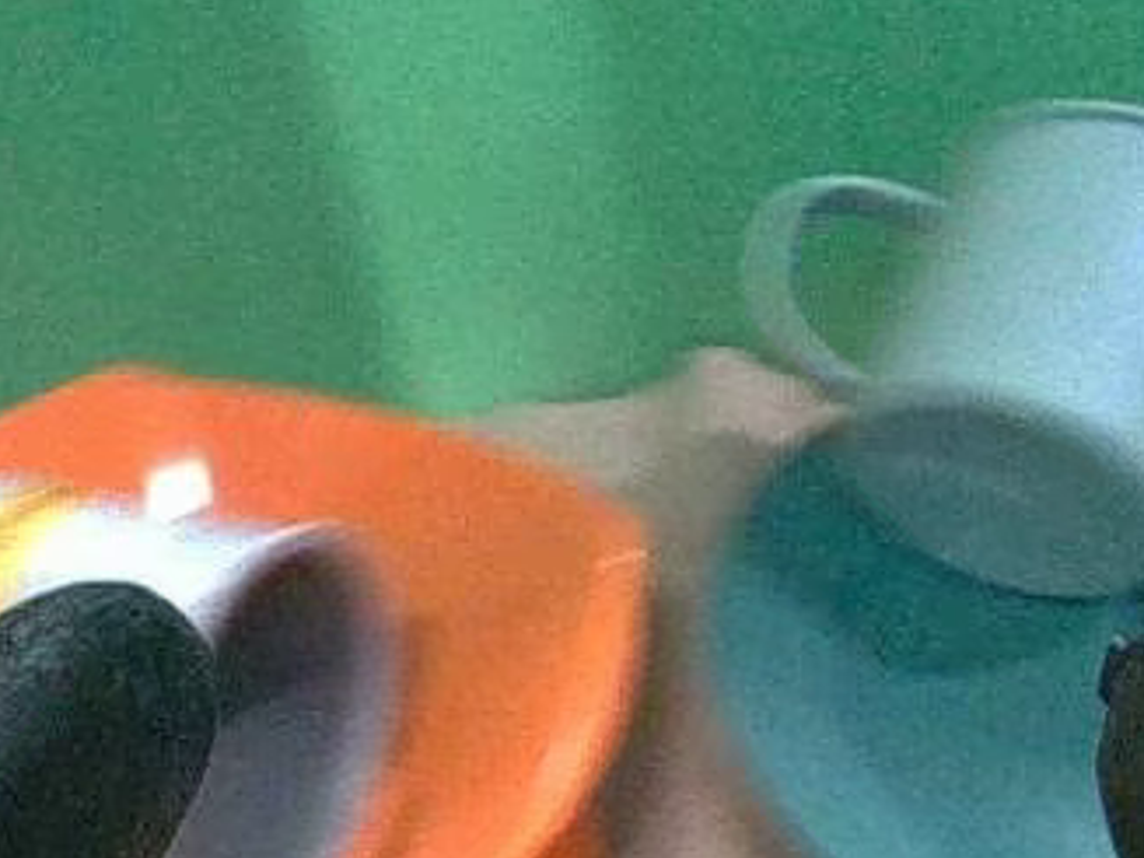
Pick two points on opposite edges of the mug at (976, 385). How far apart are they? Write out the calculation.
Physical span ≈ 9.8 cm
Edge pixels: (920, 548), (1075, 102)
Apparent span = sqrt((1075 - 920)^2 + (548 - 102)^2) = 472 px
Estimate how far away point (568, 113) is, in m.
0.395
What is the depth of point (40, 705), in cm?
7.9
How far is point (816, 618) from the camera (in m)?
0.300
